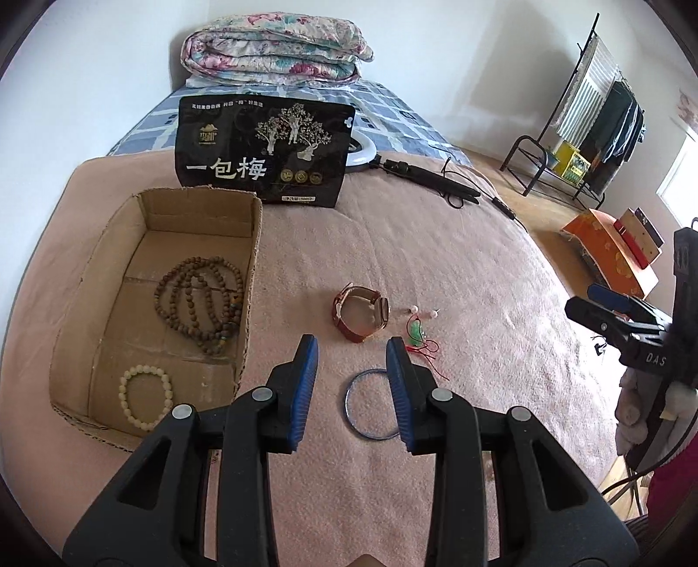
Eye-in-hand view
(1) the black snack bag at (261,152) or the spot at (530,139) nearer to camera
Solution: The black snack bag at (261,152).
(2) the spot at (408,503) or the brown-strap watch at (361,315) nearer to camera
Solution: The spot at (408,503).
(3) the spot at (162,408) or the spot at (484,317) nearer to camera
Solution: The spot at (162,408).
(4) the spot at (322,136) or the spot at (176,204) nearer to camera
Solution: The spot at (176,204).
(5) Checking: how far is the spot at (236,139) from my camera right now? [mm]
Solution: 292mm.
